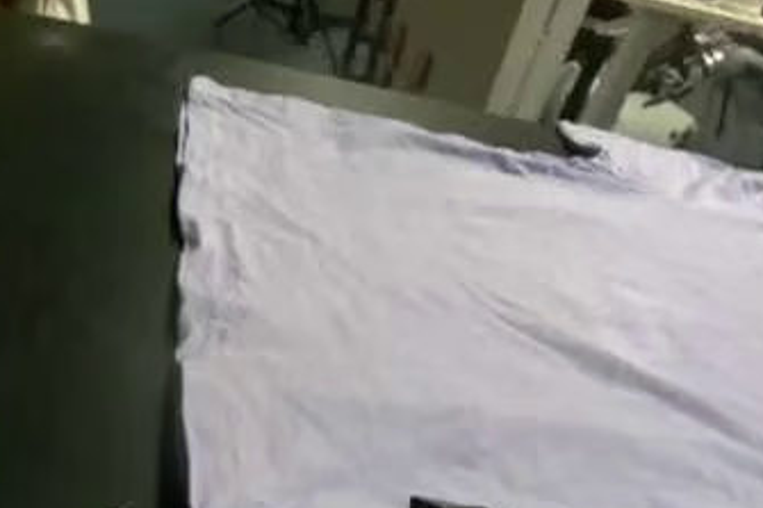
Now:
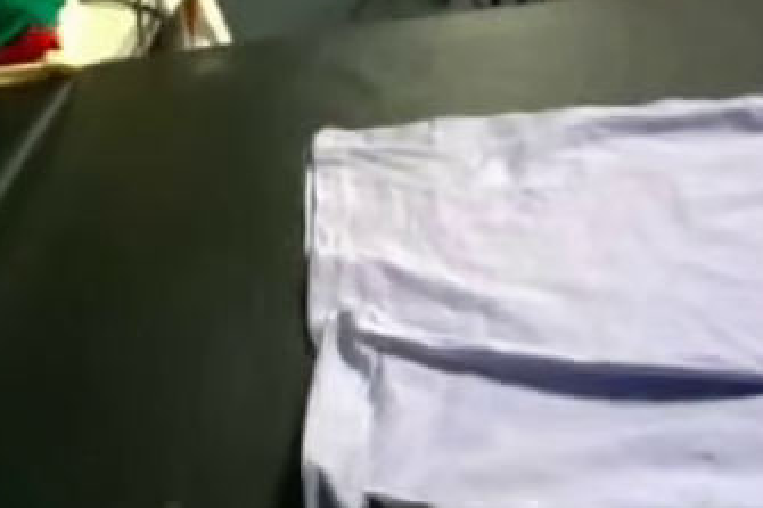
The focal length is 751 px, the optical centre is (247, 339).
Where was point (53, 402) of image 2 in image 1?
out of view
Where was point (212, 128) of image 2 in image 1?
[42, 111]
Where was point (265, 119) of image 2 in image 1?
[102, 119]
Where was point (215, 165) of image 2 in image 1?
[35, 153]
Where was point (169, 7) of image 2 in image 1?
out of view
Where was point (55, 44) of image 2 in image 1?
out of view
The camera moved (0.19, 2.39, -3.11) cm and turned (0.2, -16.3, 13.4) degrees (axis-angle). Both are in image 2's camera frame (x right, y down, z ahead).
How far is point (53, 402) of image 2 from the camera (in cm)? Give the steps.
Match in image 1: out of view, so can't triangulate
Depth ≈ 32.8 cm
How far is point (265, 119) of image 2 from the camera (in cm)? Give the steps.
Match in image 1: (102, 119)
Lens distortion: small
With the camera's turn undone = (102, 119) rotated by (-0.2, 16.3, -13.4) degrees = (270, 141)
Parallax in y = 141 − 119 = 22 px
Pixels from centre = 141 − 339 = -198 px
Depth = (focal length × move down − pixels from centre × move ahead) / parallax = (751 × 2.39 − (-198) × (-3.11)) / 22 = (1794.89 − 615.78) / 22 = 1179.11 / 22 = 53.6 cm
